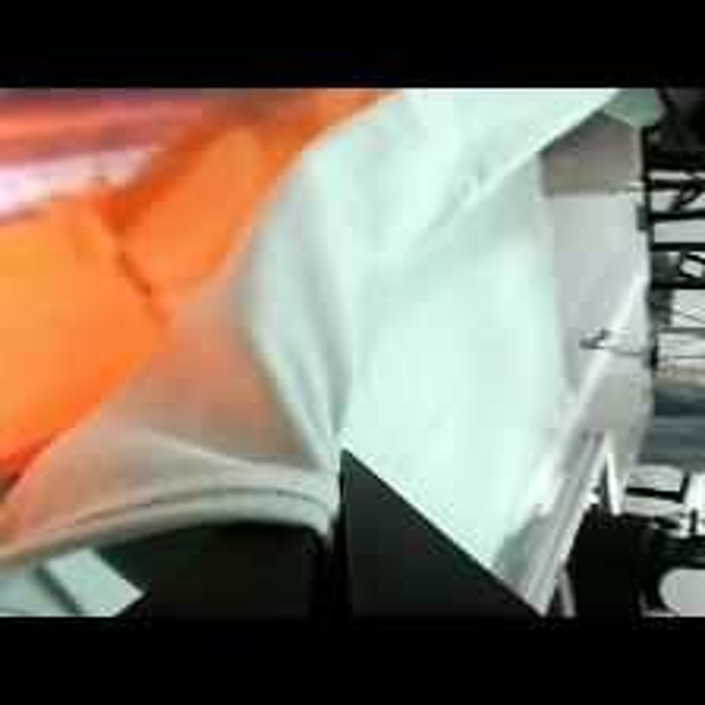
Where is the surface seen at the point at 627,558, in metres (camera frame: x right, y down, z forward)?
(0.306, 0.199, 0.772)

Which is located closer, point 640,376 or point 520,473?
point 520,473

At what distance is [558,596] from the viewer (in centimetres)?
77.1

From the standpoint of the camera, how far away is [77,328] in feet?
0.89

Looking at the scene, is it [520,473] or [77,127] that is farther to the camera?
[520,473]

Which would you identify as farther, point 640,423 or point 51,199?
point 640,423

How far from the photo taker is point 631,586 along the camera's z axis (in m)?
0.77

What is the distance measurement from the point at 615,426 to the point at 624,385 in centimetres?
7.0

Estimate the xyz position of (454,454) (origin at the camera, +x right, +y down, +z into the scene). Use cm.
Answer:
(9.6, 6.9, 57.6)

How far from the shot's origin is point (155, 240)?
0.980 feet

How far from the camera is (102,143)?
27.5 centimetres

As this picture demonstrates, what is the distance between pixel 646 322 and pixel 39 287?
108.3 cm

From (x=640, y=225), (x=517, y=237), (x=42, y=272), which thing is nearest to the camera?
(x=42, y=272)

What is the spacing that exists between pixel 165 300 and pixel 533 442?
0.52 m

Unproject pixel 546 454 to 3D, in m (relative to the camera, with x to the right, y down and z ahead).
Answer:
(0.223, 0.093, 0.776)

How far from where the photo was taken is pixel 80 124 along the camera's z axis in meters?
0.27

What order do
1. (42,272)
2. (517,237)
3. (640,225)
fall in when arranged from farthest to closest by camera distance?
(640,225), (517,237), (42,272)

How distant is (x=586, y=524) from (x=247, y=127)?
635mm

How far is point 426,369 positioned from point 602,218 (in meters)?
0.49

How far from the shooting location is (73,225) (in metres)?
0.27

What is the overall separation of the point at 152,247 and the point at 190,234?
0.070 ft

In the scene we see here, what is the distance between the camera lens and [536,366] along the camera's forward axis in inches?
28.75

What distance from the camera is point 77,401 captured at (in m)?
0.27
